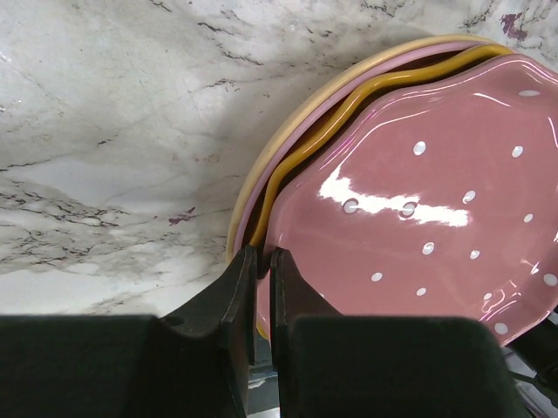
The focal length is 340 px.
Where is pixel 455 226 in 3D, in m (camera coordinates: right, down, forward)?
(0.092, 0.007, 0.180)

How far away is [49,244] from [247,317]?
0.119 meters

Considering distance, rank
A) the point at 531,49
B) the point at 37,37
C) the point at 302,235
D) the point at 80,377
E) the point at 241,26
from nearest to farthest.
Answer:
1. the point at 80,377
2. the point at 37,37
3. the point at 241,26
4. the point at 302,235
5. the point at 531,49

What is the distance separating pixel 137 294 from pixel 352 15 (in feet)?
0.581

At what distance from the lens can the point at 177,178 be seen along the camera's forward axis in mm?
159

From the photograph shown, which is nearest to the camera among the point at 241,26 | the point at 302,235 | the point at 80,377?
the point at 80,377

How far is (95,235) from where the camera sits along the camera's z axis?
0.521 ft

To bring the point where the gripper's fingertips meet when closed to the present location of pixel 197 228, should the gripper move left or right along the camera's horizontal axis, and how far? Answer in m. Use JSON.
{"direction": "left", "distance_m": 0.038}

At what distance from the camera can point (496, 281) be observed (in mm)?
212

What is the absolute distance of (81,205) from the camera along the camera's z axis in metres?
0.148

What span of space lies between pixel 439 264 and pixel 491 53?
0.109m

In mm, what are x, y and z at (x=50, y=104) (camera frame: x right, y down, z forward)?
(-84, -39, 122)

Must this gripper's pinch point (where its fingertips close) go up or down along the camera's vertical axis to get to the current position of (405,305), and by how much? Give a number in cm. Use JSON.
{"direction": "down", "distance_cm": 3.6}

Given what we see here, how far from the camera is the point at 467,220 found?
18.1cm

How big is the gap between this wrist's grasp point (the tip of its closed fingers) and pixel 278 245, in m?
0.008

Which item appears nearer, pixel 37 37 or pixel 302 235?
pixel 37 37

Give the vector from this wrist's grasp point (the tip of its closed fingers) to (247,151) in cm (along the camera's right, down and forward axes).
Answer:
(-1.0, -4.8, 1.5)

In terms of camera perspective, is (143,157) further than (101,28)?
Yes

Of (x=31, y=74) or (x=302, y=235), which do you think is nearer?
(x=31, y=74)

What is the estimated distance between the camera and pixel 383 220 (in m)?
0.163

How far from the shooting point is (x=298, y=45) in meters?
0.145

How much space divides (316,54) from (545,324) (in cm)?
46.8

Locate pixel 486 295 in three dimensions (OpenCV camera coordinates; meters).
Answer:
(0.130, 0.052, 0.215)

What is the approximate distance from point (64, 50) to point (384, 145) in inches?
4.81

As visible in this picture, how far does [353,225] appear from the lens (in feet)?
0.523

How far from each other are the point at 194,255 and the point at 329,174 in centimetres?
9.2

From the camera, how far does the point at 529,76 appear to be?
0.433 ft
